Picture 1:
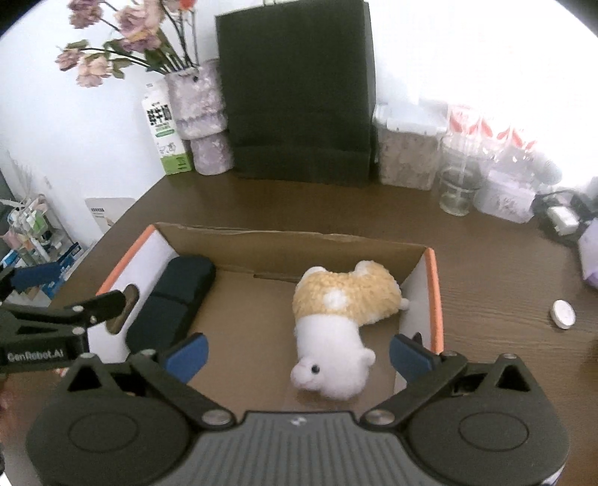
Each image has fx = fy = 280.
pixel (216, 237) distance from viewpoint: 12 in
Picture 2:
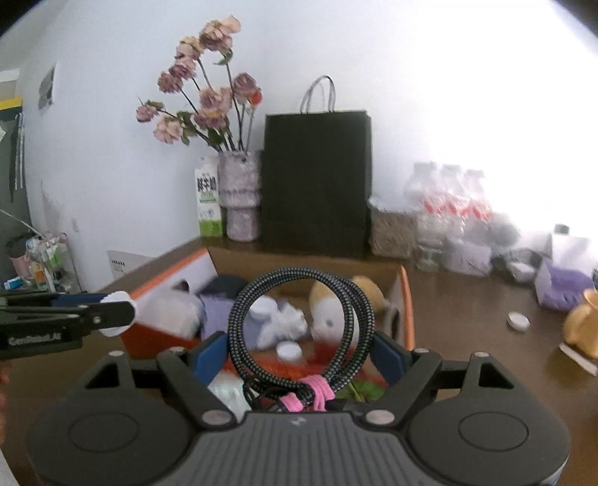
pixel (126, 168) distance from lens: 37 in
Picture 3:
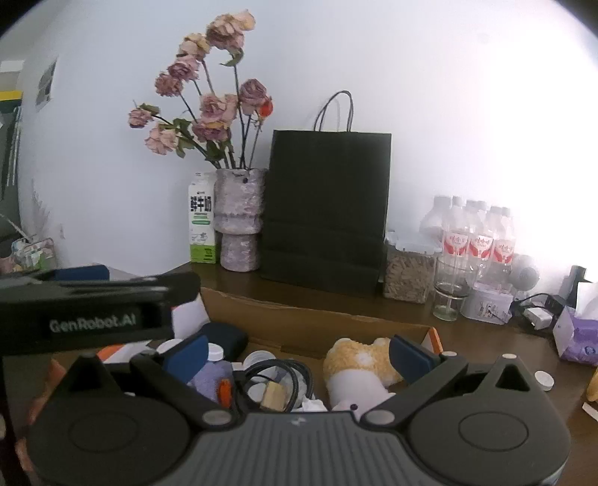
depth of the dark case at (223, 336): 14 in
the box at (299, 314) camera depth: 14 in
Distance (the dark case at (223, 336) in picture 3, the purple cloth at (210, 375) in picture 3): 3 in
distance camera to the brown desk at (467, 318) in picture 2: 15 in
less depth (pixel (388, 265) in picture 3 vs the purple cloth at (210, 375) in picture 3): the purple cloth at (210, 375) in picture 3
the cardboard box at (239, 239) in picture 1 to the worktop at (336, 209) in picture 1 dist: 7 in
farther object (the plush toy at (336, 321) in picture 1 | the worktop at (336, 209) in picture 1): the worktop
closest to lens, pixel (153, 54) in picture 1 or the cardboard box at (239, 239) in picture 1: the cardboard box at (239, 239) in picture 1
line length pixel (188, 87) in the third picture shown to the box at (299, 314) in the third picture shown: 29 in
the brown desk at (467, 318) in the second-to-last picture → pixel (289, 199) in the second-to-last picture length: 18 in
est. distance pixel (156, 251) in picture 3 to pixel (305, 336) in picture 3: 29 in
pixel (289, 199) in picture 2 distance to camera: 25 in
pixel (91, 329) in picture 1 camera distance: 9 in
